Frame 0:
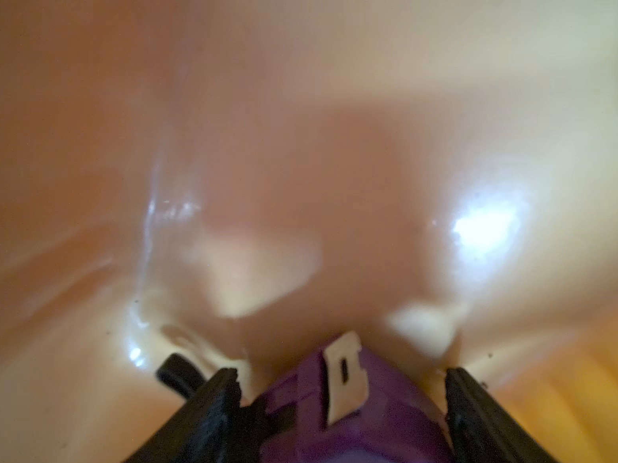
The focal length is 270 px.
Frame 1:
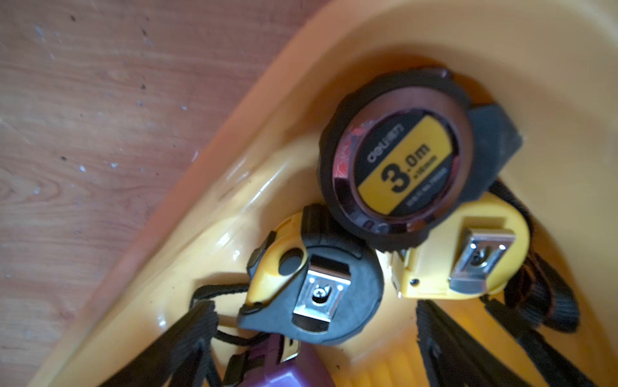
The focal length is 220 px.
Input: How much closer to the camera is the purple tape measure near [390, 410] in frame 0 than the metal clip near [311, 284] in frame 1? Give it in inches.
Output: 1 inch
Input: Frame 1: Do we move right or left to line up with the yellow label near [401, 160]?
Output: right
